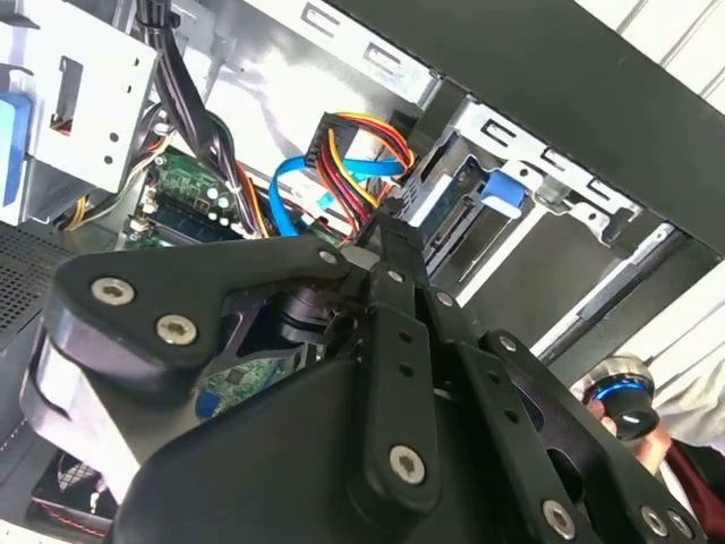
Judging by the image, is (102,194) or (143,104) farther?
(102,194)

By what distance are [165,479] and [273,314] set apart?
2.18 inches

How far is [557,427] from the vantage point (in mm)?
101

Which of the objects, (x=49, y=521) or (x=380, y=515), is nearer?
(x=380, y=515)

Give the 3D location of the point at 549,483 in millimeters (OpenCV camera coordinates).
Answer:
(31, 34, 72)

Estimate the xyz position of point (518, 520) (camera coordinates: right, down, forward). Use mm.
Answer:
(23, 36, 65)

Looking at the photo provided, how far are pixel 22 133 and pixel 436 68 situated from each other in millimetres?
150

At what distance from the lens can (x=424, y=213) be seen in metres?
0.195

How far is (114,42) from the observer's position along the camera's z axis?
150 millimetres

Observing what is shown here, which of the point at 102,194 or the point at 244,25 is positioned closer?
the point at 244,25

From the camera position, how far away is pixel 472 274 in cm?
20.4

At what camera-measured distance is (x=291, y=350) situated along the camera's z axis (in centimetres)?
11.0

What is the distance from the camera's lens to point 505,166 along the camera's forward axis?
0.170 m

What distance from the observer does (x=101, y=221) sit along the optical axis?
36.2 centimetres

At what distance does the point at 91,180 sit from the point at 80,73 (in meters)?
0.040

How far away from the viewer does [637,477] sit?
8.8 cm

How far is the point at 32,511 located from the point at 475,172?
1.227 feet
